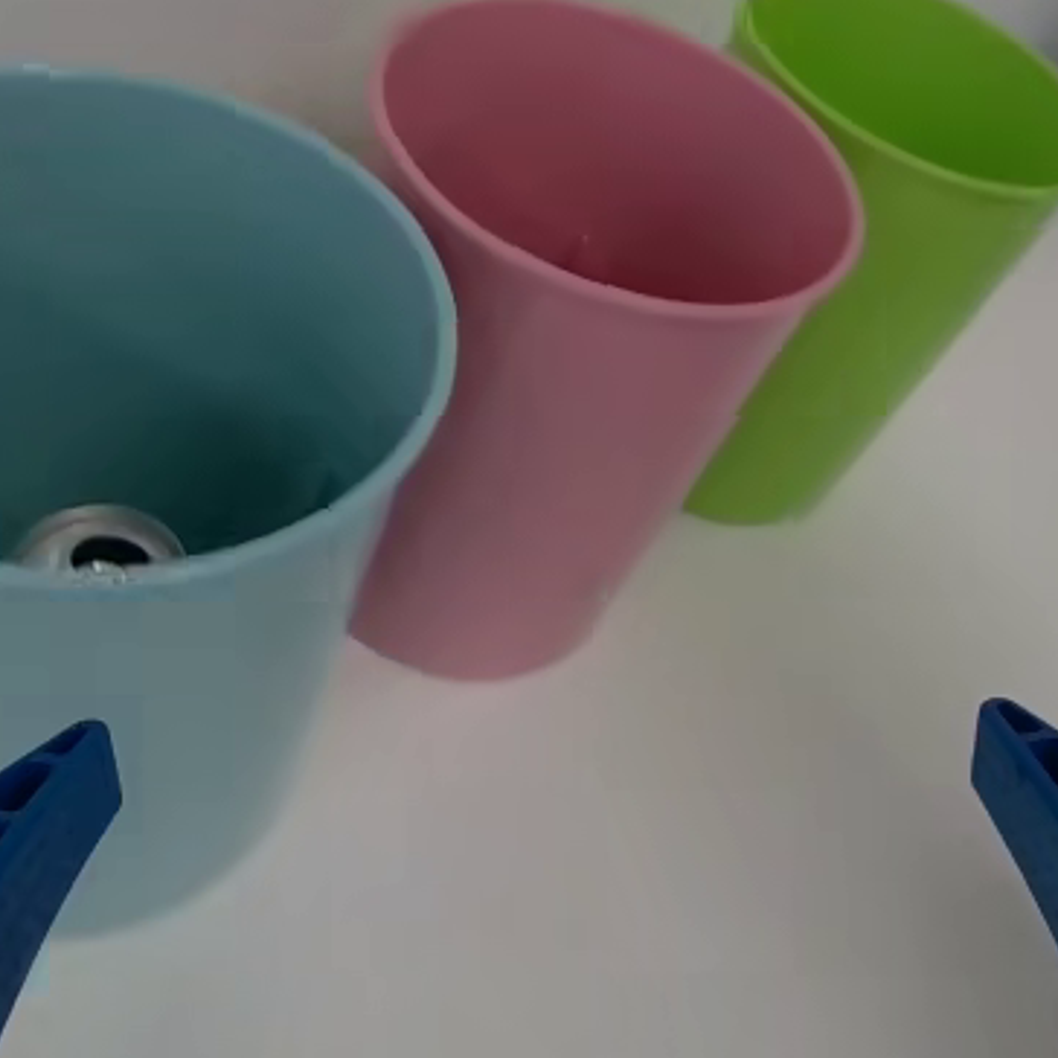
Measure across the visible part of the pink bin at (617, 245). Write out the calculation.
Actual size: about 23.7 cm
Edge pixels: (599, 614), (622, 16)
Size in pixels = sqrt((622 - 599)^2 + (614 - 16)^2) = 598 px
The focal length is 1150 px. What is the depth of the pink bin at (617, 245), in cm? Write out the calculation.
Distance = focal length * actual size / size in pixels = 1150 * 23.7 / 598 = 45.6 cm
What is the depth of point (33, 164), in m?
0.30
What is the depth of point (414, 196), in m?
0.32
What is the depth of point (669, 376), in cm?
34.3
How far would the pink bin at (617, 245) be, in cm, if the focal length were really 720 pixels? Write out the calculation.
Distance = focal length * actual size / size in pixels = 720 * 23.7 / 598 = 28.5 cm
